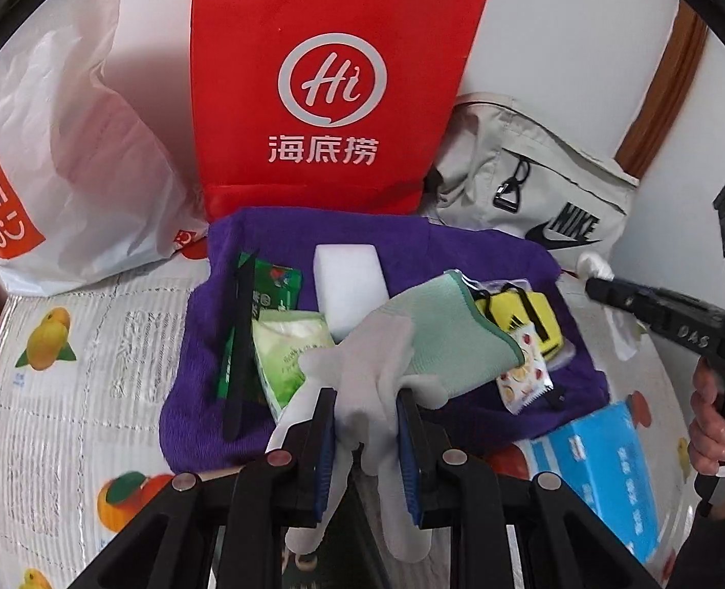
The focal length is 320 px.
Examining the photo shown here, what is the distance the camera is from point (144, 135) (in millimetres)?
187

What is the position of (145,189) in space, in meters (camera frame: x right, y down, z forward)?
(-0.179, -0.091, 0.205)

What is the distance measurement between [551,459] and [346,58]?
0.349m

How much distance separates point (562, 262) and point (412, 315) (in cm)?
31.9

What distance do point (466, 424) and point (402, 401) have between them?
0.362 feet

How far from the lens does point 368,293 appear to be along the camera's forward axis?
23.3 cm

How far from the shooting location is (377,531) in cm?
15.8

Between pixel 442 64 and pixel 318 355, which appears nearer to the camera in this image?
pixel 318 355

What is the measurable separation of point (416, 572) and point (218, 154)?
0.356 meters

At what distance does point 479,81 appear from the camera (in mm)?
329

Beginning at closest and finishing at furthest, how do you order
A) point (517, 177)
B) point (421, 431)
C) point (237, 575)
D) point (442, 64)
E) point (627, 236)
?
point (237, 575) < point (421, 431) < point (442, 64) < point (517, 177) < point (627, 236)

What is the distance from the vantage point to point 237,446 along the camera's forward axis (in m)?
0.143

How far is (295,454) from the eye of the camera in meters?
0.075

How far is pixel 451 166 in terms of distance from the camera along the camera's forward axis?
1.042 ft

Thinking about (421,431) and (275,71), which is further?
(275,71)

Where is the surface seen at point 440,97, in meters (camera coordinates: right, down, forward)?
(0.068, -0.176, 0.235)

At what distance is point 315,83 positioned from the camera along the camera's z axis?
0.670 ft

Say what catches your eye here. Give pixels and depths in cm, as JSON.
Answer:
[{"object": "red paper bag", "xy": [329, 90], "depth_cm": 21.1}, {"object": "white sponge", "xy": [352, 285], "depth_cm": 23.4}, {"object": "blue tissue box", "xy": [606, 474], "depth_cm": 14.7}, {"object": "mint-green cuff", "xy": [437, 328], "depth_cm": 15.9}, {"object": "Nike bag", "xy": [539, 193], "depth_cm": 30.1}, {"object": "fruit-print sachet", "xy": [524, 377], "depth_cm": 22.4}]
